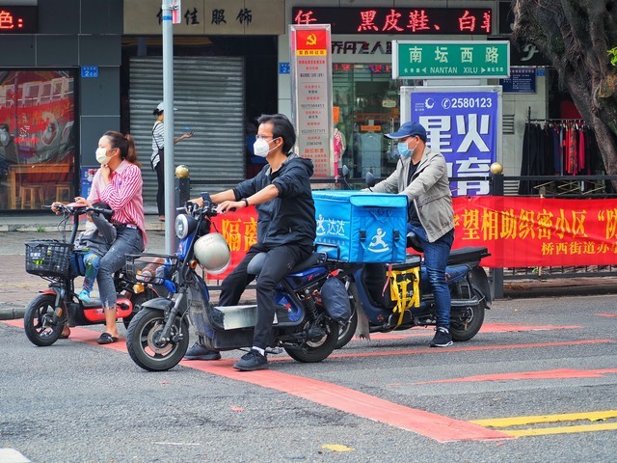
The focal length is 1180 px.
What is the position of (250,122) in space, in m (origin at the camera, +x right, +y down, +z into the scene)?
(-1.10, -2.06, 22.09)

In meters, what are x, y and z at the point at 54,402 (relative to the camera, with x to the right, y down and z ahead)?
(-1.55, 1.04, 7.17)

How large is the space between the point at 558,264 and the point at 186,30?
10.2 m

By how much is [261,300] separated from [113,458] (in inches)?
103

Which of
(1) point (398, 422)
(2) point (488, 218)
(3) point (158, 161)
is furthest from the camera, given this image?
(3) point (158, 161)

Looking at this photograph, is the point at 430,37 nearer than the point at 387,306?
No

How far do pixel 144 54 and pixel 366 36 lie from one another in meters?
4.17

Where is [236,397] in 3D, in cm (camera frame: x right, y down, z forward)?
(-45, 103, 729)

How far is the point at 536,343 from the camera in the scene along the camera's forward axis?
977 cm

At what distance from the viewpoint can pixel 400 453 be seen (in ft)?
19.4

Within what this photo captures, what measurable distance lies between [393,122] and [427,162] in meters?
13.4

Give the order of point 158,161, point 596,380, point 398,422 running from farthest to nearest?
1. point 158,161
2. point 596,380
3. point 398,422

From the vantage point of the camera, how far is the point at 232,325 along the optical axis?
833 cm

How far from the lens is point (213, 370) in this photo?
8.34 metres

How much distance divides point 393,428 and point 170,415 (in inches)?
51.6

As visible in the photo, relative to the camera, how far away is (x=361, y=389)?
25.0ft

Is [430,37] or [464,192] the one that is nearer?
[464,192]

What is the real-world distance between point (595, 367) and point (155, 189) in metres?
14.1

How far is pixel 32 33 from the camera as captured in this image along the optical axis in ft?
66.5

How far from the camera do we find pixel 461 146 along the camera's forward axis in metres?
14.2

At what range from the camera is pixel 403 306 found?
30.1ft

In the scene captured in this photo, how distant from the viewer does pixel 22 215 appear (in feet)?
68.2

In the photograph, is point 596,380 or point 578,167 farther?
point 578,167
